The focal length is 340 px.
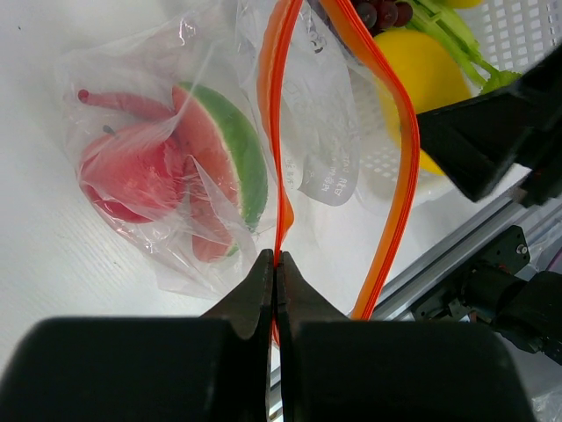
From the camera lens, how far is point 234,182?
24.4cm

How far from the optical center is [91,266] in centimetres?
31.9

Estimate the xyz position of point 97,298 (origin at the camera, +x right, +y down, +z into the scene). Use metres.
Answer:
(-0.178, 0.081, 0.327)

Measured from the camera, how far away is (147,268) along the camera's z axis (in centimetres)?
33.6

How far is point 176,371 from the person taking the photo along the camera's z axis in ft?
0.101

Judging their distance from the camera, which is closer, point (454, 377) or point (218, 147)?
point (454, 377)

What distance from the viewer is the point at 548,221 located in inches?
20.06

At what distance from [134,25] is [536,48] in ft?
1.248

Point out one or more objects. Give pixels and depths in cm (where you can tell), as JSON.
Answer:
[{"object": "bag", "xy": [132, 114], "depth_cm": 29.5}, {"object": "zipper", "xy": [408, 142]}]

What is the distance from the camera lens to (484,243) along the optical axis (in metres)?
0.470

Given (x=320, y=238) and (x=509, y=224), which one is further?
(x=509, y=224)

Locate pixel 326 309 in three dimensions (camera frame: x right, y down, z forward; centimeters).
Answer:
(1.1, 2.3, 8.5)

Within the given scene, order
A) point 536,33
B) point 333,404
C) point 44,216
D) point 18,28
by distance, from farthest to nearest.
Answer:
point 536,33 → point 44,216 → point 18,28 → point 333,404

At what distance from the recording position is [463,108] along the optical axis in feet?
0.687

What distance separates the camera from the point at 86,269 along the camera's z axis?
1.043 feet

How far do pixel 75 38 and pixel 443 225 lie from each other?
0.445 m

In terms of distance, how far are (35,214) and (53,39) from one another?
0.478 ft
